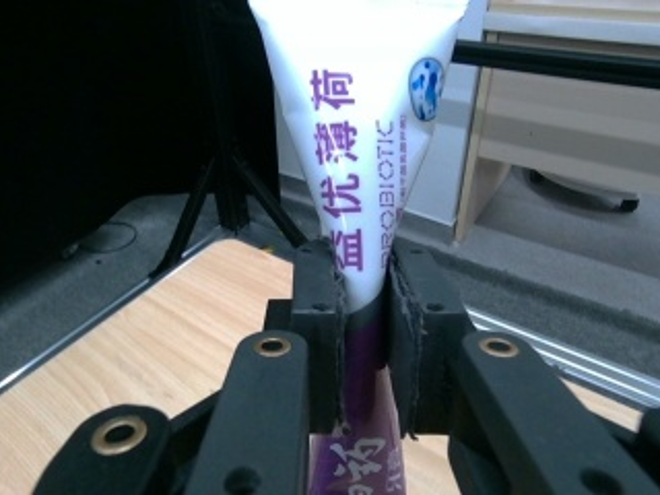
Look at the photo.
### Tell me how much more distant the spot at pixel (102, 260) is than the toothpaste tube at (357, 155). Answer in metres. No need to be exact.
Relative to the camera, the spot at pixel (102, 260) is deeper than the toothpaste tube at (357, 155) by 1.5 m.

### What's the z-distance of the spot at pixel (458, 215) from the camera? Answer in metres. No need to be exact.
Looking through the camera, the spot at pixel (458, 215) is about 1.5 m away.

### What depth would a depth sensor at the camera report for the spot at pixel (262, 120)? Answer in metres. No need to be exact.
The photo places the spot at pixel (262, 120) at a depth of 1.5 m.

### Quick one: how much further out is the spot at pixel (1, 139) than the spot at pixel (229, 341)? Answer in metres. No need to be exact.
The range offset of the spot at pixel (1, 139) beyond the spot at pixel (229, 341) is 0.8 m.

### How far off is the spot at pixel (539, 110) from whoever took this picture? Answer in metres. No need to be exact.
The z-distance from the camera to the spot at pixel (539, 110) is 1.2 m.

### Can you estimate how far the spot at pixel (229, 341) is from the toothpaste tube at (357, 155)? Answer in metres. No need to be exact.
The vector from the toothpaste tube at (357, 155) to the spot at pixel (229, 341) has a length of 0.4 m.

### How far does the camera sit from the spot at pixel (516, 240)? Answer in metres. No need to be exact.
The estimated depth of the spot at pixel (516, 240) from the camera is 1.5 m.

